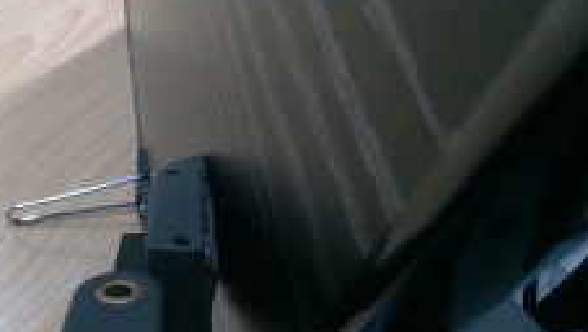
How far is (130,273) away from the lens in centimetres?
7.5

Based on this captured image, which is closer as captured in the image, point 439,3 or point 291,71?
point 439,3

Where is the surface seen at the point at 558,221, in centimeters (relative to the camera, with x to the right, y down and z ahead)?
(2.2, 0.5, 5.2)

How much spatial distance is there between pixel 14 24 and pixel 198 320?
321mm

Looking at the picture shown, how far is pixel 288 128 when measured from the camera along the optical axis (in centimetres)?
7.5

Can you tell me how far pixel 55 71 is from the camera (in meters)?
0.331

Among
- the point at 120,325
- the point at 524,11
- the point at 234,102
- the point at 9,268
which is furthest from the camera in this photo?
the point at 9,268

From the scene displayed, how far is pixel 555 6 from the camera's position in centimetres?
3.8

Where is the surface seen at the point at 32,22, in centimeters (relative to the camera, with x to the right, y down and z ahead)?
(-16.9, -9.4, 34.5)

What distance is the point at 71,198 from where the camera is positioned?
11.30 inches

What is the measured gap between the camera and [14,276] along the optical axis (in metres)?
0.247

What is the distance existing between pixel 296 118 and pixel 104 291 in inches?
1.35

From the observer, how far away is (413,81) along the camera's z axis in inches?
1.98

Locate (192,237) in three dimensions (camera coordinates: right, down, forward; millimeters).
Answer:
(-15, 11, 83)

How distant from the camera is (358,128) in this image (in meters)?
0.058

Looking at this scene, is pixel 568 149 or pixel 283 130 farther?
pixel 283 130

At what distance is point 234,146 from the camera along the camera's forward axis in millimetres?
99

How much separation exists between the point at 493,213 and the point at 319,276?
0.023 meters

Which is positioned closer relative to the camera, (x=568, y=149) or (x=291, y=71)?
(x=568, y=149)

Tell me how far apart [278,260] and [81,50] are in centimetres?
31.9

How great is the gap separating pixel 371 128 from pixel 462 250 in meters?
0.014

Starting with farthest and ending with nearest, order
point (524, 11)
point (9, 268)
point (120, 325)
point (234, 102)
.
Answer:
point (9, 268) > point (234, 102) > point (120, 325) > point (524, 11)
